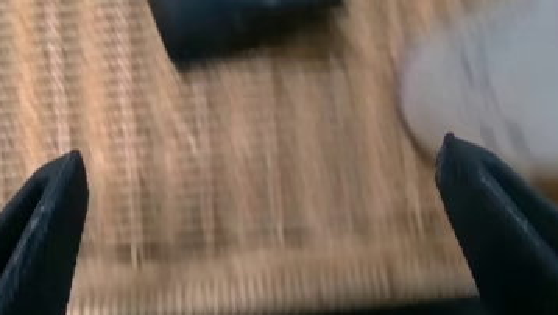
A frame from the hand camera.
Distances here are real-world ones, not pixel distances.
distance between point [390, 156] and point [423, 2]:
6.8 cm
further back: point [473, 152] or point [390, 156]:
point [390, 156]
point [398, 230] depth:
22.2 cm
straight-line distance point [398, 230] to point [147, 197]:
10.8 cm
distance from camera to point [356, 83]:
22.0 cm
